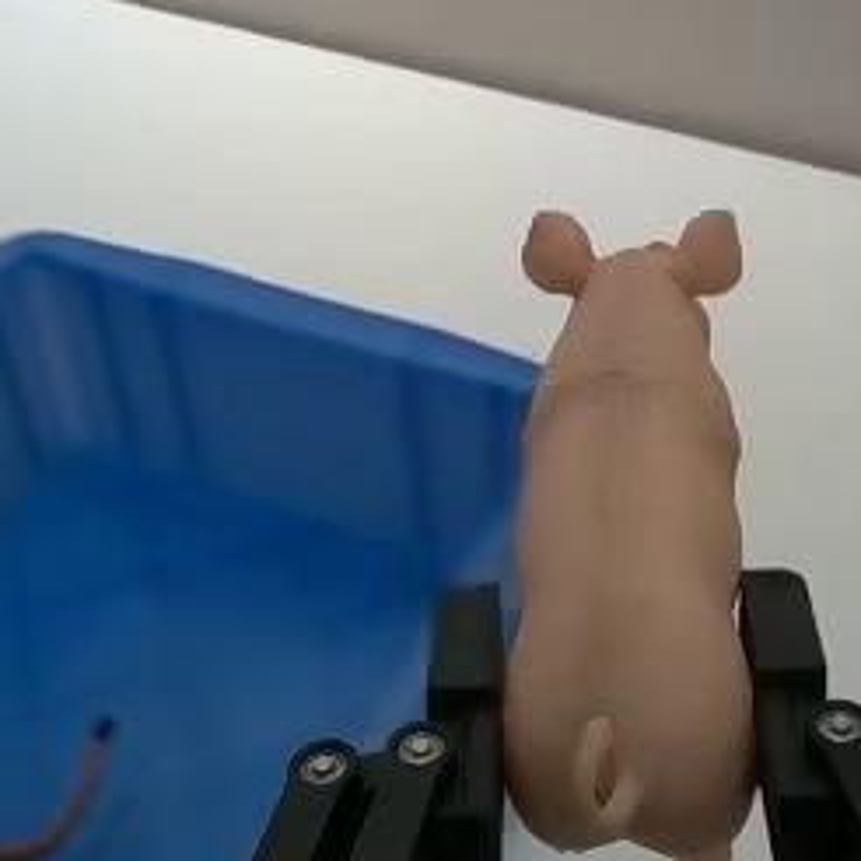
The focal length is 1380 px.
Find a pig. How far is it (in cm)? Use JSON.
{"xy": [631, 677], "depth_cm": 15.1}
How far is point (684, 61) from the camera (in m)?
0.561
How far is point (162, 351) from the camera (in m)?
0.373
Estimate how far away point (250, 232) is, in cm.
50.2
